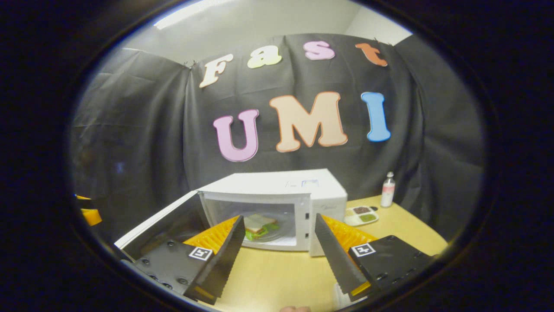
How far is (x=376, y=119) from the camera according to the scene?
1.896 ft

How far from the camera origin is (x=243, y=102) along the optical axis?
2.338 feet

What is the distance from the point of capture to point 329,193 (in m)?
0.285

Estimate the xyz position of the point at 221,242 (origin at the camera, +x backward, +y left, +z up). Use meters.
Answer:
(-0.088, 0.047, -0.079)

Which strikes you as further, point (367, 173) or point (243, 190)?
point (367, 173)

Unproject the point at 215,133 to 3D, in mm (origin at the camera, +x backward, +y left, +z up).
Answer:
(-760, 376, 171)

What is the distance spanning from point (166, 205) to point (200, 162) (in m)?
0.429

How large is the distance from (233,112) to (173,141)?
0.459m

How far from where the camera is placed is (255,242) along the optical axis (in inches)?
14.47

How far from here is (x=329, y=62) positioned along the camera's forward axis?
0.587 meters

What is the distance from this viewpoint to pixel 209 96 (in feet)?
2.452

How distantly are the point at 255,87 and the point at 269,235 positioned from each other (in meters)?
0.820

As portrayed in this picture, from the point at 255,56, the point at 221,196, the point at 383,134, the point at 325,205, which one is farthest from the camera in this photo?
the point at 255,56

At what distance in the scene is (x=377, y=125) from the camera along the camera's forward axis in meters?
0.582

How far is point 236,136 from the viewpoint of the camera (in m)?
0.740

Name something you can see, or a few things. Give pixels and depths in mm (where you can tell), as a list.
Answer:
- sandwich (259,225): 447 mm
- counter (281,277)
- microwave oven (277,208): 562 mm

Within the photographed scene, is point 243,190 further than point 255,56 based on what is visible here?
No

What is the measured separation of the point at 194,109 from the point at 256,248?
3.199 feet
